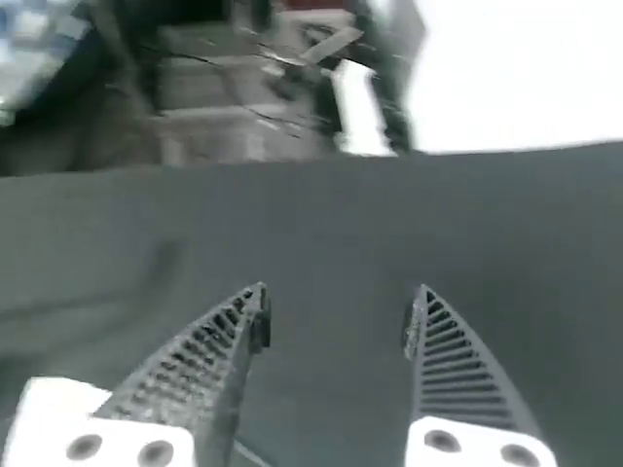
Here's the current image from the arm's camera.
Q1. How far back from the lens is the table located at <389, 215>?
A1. 31.4 centimeters.

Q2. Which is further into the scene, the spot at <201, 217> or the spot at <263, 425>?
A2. That's the spot at <201, 217>.

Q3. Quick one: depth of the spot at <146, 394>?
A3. I'd estimate 8.6 centimeters.

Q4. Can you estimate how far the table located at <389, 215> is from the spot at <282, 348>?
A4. Close to 11.9 centimeters.

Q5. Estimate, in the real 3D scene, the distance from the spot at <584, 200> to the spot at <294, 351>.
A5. Close to 23.3 centimeters.

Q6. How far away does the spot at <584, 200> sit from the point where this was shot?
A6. 31.9 centimeters, roughly.

